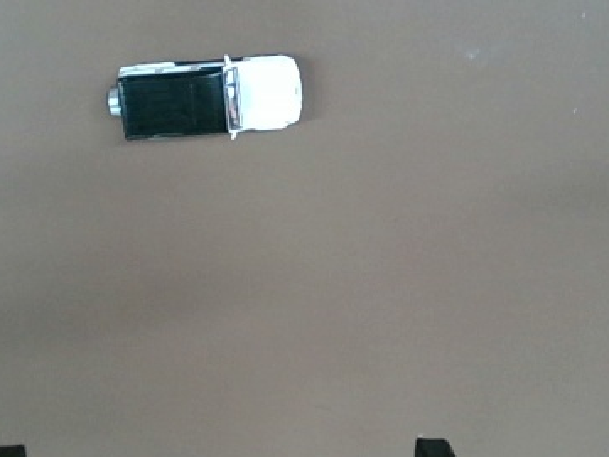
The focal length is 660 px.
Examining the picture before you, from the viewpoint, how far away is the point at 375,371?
548mm

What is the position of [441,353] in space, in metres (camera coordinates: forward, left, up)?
(0.546, -0.111, -0.102)

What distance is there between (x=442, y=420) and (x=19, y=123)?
1.371 ft

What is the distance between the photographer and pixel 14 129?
471 millimetres

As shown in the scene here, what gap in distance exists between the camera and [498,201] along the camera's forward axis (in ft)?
1.66

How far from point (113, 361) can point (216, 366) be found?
3.34 inches

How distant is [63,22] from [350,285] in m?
0.29

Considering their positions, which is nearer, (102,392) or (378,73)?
(378,73)

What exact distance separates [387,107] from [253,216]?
0.13 m

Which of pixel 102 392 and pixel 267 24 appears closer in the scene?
pixel 267 24

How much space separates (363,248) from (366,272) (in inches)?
0.79

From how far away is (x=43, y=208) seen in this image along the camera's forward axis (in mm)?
491

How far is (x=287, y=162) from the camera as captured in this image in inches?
19.31

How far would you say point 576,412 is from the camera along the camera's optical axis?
570mm

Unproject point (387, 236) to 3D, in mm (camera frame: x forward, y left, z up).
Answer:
(512, -63, -6)

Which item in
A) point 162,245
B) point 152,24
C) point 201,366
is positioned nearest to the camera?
point 152,24

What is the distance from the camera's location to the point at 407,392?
1.823 feet

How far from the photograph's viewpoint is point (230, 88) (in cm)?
44.5

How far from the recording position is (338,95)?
47.6 cm

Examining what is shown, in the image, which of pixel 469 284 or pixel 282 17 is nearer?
pixel 282 17

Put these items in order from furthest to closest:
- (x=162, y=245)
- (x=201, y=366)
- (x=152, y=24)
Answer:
1. (x=201, y=366)
2. (x=162, y=245)
3. (x=152, y=24)

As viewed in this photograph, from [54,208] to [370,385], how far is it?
0.29m

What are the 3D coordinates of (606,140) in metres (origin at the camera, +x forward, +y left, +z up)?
(0.496, -0.224, 0.066)
